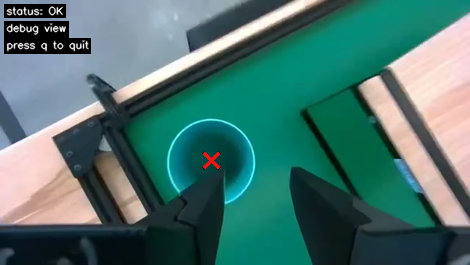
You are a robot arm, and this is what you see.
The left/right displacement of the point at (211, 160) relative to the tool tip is 48 mm left.
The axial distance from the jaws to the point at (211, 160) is 211 mm.
